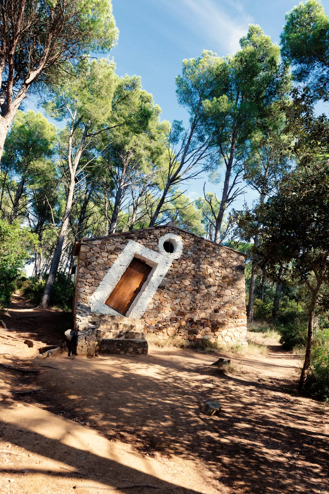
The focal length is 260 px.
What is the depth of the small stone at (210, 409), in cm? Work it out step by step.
Endpoints: (201, 409), (220, 408)
True size ≈ 32.5 cm
Apparent size = √((220 - 201)² + (409 - 408)²) = 19 px
Distance = focal length · true size / apparent size = 260 · 32.5 / 19 = 444.7 cm
